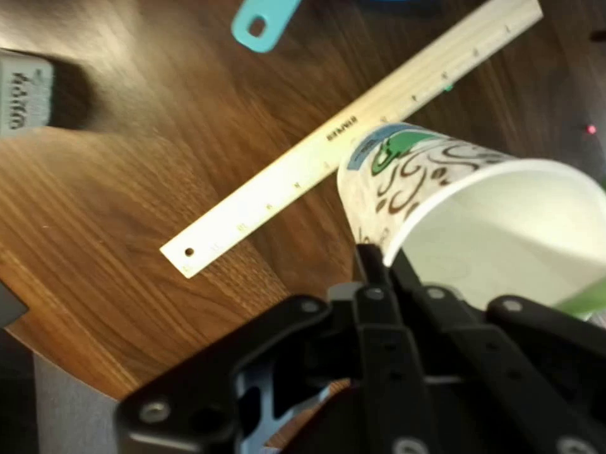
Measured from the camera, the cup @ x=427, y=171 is 16.5 cm away.
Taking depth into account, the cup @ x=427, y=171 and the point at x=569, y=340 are 7.5 cm apart.
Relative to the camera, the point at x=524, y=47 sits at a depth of 33.4 cm.
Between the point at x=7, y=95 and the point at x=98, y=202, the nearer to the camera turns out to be the point at x=7, y=95.
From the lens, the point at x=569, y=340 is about 10.8 cm away.
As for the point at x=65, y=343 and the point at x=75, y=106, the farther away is the point at x=65, y=343.
